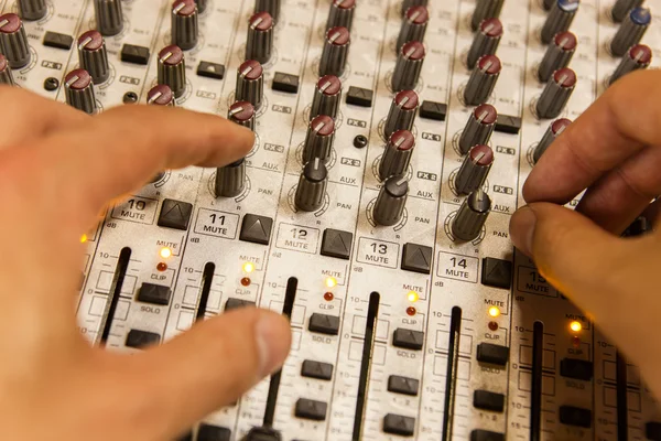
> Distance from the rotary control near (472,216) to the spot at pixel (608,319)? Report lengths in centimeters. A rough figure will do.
6
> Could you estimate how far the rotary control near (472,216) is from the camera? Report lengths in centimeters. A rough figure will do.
34
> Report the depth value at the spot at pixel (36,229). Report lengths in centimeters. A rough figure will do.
28
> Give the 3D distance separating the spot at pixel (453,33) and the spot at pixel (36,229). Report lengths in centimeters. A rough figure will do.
17
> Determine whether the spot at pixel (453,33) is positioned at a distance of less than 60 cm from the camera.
yes
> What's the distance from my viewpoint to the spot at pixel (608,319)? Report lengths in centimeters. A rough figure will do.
29
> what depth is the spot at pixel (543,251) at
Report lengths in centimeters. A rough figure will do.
32
